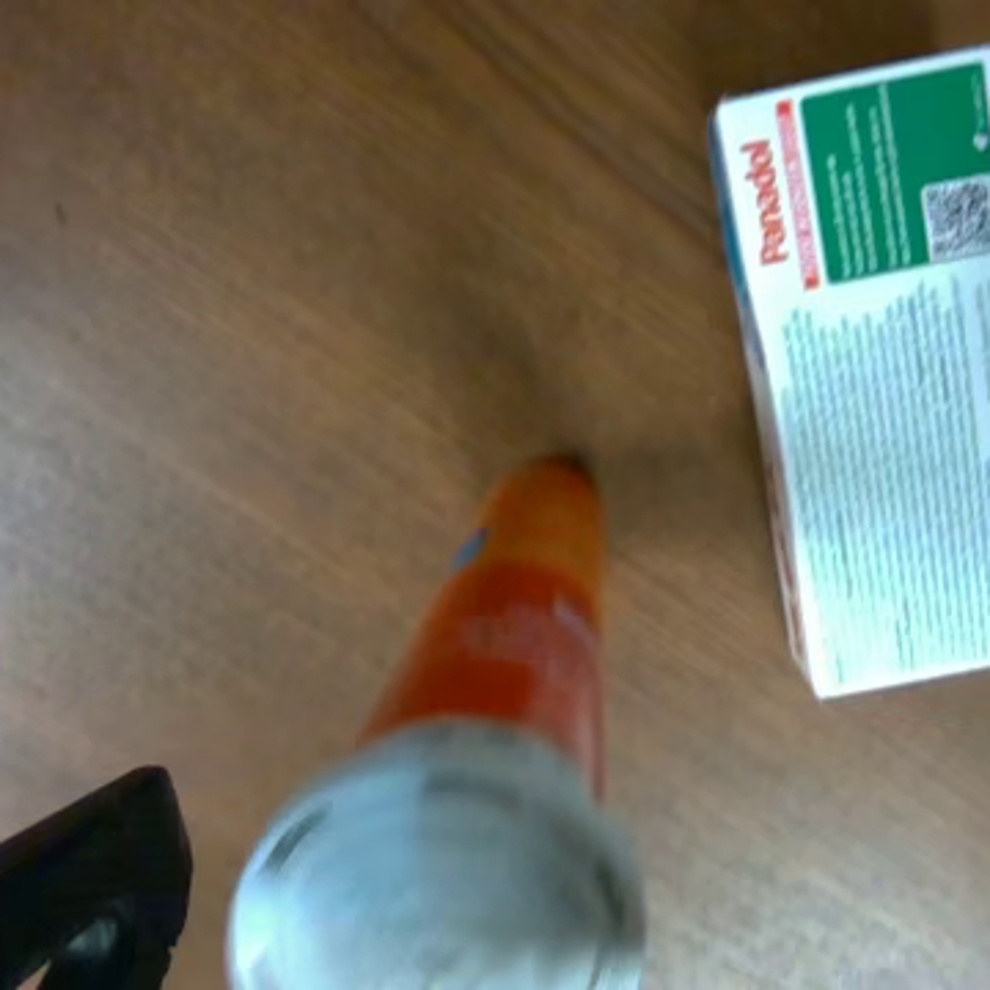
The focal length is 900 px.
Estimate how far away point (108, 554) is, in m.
0.205
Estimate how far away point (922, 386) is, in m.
0.172
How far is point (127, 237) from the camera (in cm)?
19.0
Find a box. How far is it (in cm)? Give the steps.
Location: (859, 152)
Opposite edges: (848, 75), (945, 675)
Size in the image = √((945 - 848)² + (675 - 75)²) = 608 px
Physical size ≈ 12.0 cm
Distance = focal length × physical size / size in the image = 900 × 12.0 / 608 = 17.8 cm
